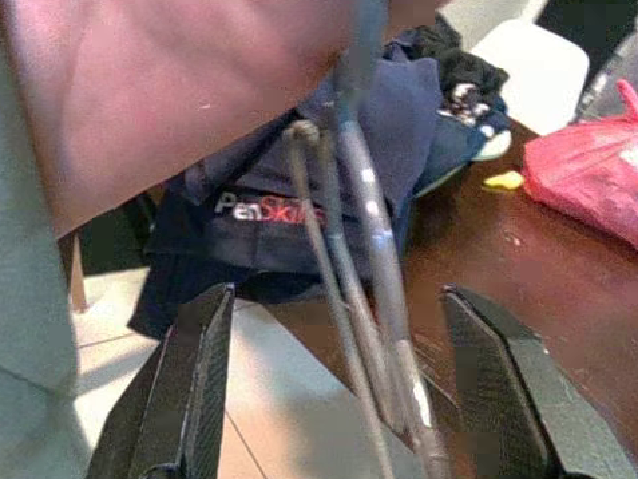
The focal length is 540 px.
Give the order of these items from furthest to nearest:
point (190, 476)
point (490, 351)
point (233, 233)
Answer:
point (233, 233)
point (490, 351)
point (190, 476)

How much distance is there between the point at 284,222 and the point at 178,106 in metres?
0.241

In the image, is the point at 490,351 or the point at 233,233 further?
the point at 233,233

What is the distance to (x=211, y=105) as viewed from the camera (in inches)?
4.31

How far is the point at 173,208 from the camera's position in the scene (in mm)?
387

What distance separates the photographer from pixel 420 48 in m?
0.506

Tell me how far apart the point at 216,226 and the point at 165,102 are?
26.0 cm

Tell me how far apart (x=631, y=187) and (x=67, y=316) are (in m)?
0.608

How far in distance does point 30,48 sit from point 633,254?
658mm

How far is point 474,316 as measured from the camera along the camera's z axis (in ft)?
0.326

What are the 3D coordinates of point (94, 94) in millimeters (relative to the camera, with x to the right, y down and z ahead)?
(-44, -29, 102)

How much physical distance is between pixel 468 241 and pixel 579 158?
213 mm

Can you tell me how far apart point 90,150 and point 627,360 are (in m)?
0.451

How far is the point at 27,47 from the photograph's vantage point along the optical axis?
0.096 metres

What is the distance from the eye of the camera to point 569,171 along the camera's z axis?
23.93 inches

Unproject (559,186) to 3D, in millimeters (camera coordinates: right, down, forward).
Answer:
(267, -59, 609)

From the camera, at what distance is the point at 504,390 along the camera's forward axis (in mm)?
84

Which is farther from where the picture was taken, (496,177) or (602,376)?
(496,177)

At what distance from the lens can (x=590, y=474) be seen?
0.222 feet

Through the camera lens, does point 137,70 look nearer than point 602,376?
Yes

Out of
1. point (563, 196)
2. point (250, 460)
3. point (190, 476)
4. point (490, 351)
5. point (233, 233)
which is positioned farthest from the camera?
point (250, 460)

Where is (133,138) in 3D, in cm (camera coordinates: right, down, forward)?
(-3.9, -2.1, 11.0)

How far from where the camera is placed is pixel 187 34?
10.1 centimetres
